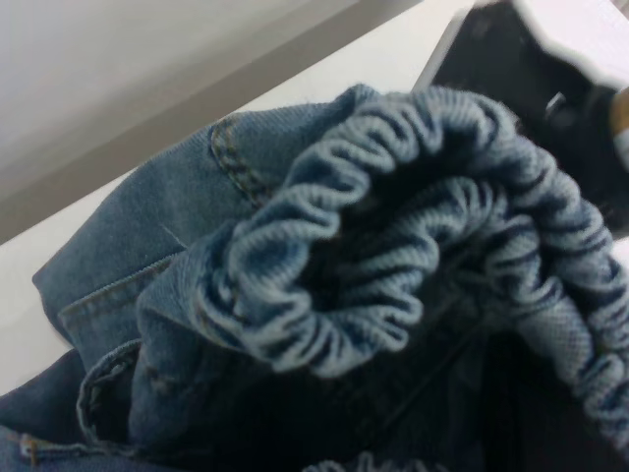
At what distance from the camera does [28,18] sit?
1.028 feet

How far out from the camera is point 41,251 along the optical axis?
1.142 feet

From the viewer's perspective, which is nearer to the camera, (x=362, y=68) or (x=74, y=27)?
(x=74, y=27)

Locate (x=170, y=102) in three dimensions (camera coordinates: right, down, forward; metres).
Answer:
(-0.118, -0.110, 0.474)

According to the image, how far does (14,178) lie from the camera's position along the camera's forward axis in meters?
0.41

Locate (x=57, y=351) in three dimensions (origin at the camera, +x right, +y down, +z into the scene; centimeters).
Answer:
(-14.3, 5.9, 33.0)

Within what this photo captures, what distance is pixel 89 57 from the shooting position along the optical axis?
1.236 ft

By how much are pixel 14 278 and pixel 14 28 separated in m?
0.13

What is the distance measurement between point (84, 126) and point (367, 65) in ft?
0.70

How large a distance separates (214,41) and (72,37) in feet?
0.43

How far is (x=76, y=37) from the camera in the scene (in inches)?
13.87

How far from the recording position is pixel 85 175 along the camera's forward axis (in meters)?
0.47

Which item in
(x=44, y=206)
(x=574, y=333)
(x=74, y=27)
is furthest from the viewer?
(x=44, y=206)

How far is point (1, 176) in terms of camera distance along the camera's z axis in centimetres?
40.4

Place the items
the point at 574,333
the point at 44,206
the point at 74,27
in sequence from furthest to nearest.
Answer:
the point at 44,206 → the point at 74,27 → the point at 574,333

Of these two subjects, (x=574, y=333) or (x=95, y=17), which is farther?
(x=95, y=17)

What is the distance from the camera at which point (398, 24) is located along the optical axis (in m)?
0.49

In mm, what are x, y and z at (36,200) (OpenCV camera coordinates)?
(-205, -31, 438)

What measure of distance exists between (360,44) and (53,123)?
0.23 meters

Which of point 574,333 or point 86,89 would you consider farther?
point 86,89

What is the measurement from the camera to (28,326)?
0.33 m

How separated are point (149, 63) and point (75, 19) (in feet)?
0.29

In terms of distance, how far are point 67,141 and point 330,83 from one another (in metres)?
0.19
